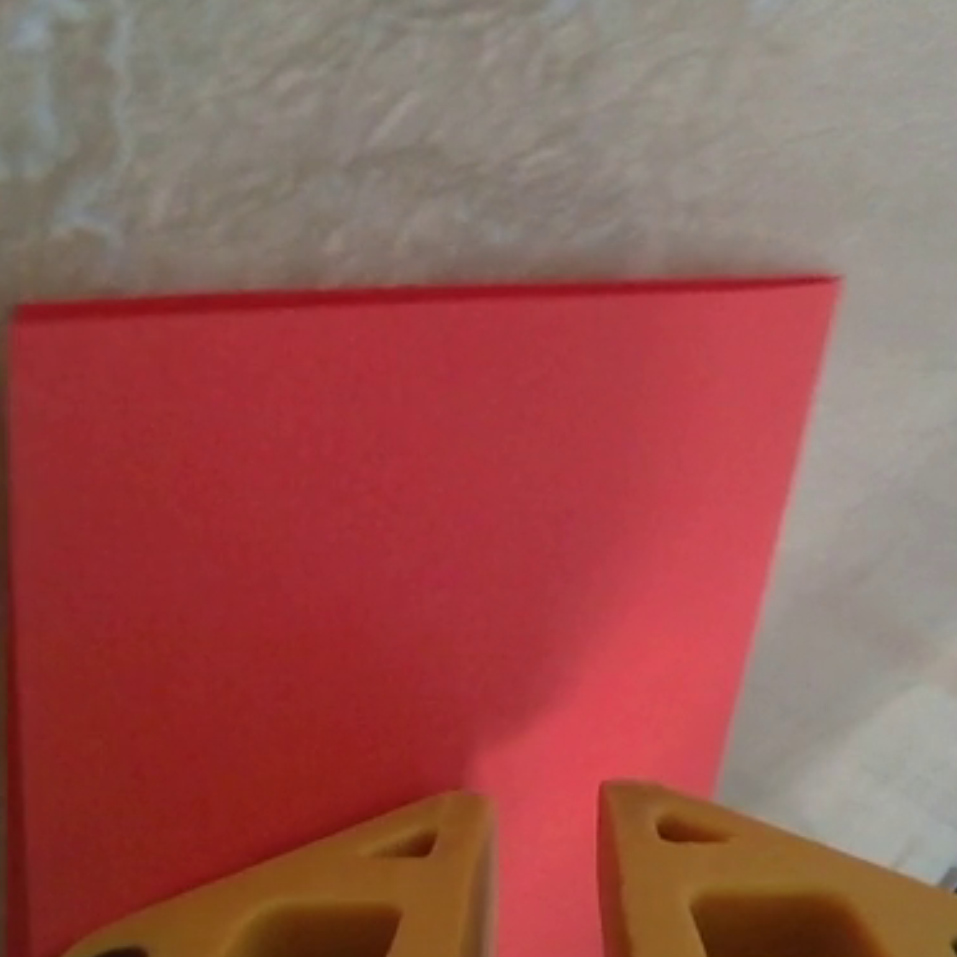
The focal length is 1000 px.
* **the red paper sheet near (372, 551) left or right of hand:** left
